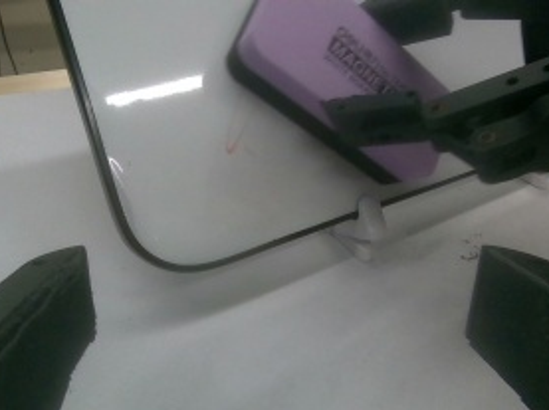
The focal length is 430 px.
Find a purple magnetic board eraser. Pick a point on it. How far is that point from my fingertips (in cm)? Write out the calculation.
Where the fingertips would meet: pixel (272, 266), depth ~ 11.4 cm
Purple magnetic board eraser: pixel (316, 54), depth ~ 18.1 cm
Ahead = object depth - fingertip depth = 18.1 - 11.4 = 6.7 cm
Right of the fingertips ~ 2.4 cm
Down from the fingertips ~ -8.5 cm
Straight-line distance = sqrt(ahead**2 + right**2 + down**2) = sqrt(6.7**2 + 2.4**2 + (-8.5)**2) = 11.1 cm
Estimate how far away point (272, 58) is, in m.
0.173
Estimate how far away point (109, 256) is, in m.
0.223
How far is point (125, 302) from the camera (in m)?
0.202
